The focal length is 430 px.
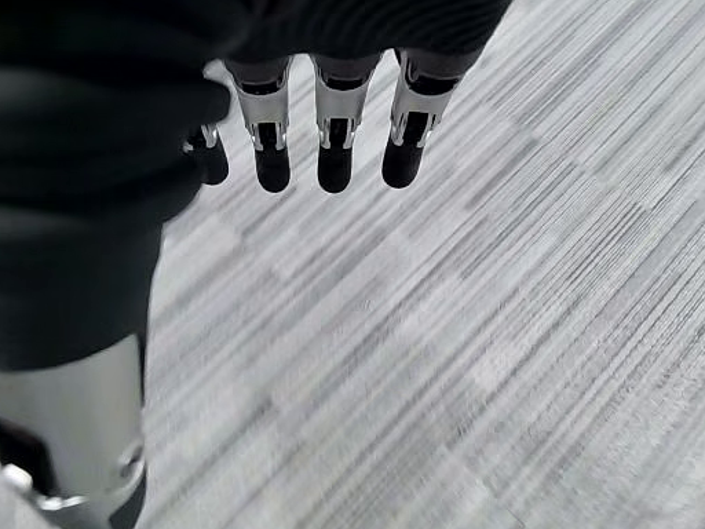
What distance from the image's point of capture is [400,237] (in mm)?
681

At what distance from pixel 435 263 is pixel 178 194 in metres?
0.61

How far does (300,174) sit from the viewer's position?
730 millimetres

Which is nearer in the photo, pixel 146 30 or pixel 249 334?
pixel 146 30

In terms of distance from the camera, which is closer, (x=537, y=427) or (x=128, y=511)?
(x=128, y=511)

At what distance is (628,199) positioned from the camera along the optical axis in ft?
2.29

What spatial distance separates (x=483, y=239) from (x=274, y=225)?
1.053ft

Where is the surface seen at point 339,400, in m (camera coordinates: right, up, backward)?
(-0.019, -0.185, -0.587)

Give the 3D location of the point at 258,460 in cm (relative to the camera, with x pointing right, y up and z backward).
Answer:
(-12.5, -26.0, -55.7)

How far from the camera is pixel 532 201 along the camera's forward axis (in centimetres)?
70.0

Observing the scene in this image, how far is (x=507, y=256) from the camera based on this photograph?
66.6cm

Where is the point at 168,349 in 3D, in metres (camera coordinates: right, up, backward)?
(-0.275, -0.127, -0.616)

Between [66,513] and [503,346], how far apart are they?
0.60 metres

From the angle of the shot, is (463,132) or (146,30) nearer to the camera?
(146,30)

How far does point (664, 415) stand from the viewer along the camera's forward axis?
58.0 centimetres

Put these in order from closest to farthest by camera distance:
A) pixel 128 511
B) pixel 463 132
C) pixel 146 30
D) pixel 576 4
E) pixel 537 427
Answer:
pixel 146 30 < pixel 128 511 < pixel 537 427 < pixel 463 132 < pixel 576 4

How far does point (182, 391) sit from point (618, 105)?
81.4 cm

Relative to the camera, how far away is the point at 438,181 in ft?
2.36

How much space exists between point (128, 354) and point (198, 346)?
23.21 inches

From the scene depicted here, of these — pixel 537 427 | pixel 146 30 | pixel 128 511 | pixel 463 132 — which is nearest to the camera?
pixel 146 30

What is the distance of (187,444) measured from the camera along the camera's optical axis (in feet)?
1.86

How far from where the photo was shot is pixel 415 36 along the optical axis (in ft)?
0.30

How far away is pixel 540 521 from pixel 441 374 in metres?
0.20
